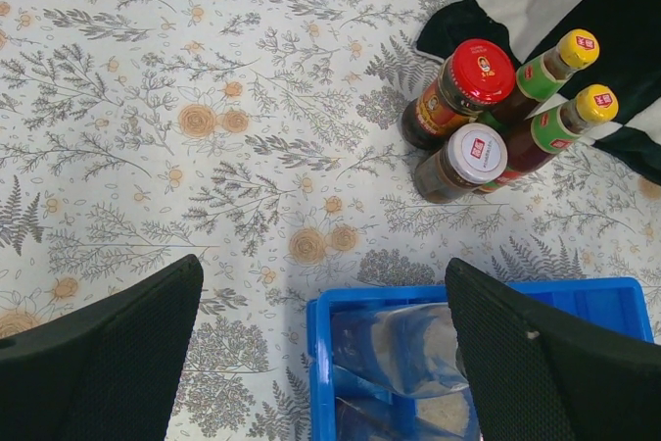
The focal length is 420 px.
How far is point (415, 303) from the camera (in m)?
0.39
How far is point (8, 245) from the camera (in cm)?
38.6
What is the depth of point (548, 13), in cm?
51.3
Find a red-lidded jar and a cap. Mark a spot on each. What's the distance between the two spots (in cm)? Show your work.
Red-lidded jar: at (474, 82), depth ≈ 38.7 cm
Cap: at (578, 46), depth ≈ 35.4 cm
Offset in the image plane ≈ 8.0 cm
Depth offset = 38.7 − 35.4 = 3.3 cm
Straight-line distance = √(offset in the image plane² + depth offset²) = √(8.0² + 3.3²) = 8.7 cm
